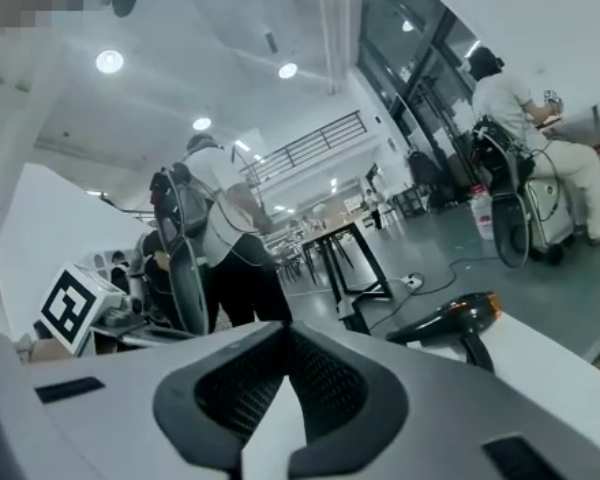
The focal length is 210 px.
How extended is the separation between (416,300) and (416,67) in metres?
3.81

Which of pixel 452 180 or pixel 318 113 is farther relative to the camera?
pixel 318 113

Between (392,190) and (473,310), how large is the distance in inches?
244.73

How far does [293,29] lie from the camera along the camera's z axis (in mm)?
3388

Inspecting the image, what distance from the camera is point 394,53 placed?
3091 millimetres

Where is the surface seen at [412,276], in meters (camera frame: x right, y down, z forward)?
(1.070, 0.357, 1.837)

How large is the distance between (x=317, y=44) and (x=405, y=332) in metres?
6.37

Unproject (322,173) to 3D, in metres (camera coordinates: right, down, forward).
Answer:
(0.747, -2.153, 6.468)

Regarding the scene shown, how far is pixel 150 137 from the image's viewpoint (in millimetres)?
4919

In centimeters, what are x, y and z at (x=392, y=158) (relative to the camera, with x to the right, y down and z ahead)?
(261.8, -224.5, 526.8)

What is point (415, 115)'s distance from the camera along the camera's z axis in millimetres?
3590

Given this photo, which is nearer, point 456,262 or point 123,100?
point 456,262

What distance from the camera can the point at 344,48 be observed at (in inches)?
157.87

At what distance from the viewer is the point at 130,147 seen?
191.72 inches

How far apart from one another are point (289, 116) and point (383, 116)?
10.620 feet

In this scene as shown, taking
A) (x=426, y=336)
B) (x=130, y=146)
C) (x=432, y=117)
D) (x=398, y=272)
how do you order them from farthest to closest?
(x=130, y=146)
(x=432, y=117)
(x=398, y=272)
(x=426, y=336)

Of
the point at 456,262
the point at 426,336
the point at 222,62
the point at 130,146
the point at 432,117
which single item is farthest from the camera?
the point at 130,146

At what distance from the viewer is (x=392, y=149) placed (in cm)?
500.3

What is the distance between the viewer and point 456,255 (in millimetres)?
1782

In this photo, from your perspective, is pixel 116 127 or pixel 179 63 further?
pixel 116 127

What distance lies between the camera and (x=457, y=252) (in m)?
1.81

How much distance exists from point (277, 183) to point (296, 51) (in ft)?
12.88

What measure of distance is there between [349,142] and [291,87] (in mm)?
2505
